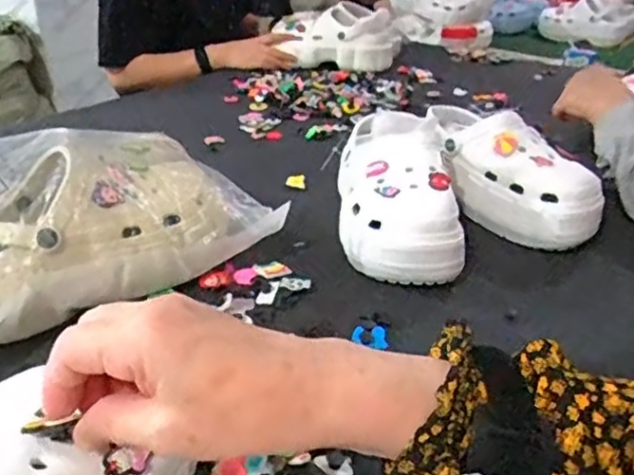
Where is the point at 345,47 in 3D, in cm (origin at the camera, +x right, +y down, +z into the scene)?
(6.2, -40.8, 136.4)

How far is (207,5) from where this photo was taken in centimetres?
165.2

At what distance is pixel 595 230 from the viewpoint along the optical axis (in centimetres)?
65.8

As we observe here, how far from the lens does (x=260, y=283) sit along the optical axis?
1.992 ft

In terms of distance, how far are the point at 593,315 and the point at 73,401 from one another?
2.100 feet

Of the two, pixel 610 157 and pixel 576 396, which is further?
pixel 610 157

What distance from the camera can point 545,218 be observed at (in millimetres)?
662

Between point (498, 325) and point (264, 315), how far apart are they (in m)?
0.35

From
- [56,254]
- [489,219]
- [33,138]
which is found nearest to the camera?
[56,254]

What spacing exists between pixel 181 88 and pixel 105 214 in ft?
3.28

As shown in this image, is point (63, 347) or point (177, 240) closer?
point (63, 347)

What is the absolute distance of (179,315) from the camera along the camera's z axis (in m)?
0.27

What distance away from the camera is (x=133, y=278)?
56.5 centimetres

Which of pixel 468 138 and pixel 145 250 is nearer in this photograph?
pixel 145 250

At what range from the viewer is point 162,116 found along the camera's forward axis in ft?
4.98

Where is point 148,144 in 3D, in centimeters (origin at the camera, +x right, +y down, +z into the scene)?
(-18.5, -10.2, 69.5)

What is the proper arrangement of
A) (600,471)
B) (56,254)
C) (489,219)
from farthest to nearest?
(489,219) > (56,254) > (600,471)

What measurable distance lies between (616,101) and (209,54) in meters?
0.91

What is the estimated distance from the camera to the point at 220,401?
254 millimetres

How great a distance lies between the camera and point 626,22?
2251mm

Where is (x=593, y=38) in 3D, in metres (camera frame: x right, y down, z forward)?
(0.989, -0.713, 2.278)

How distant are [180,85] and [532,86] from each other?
0.80 metres

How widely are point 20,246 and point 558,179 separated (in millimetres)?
517
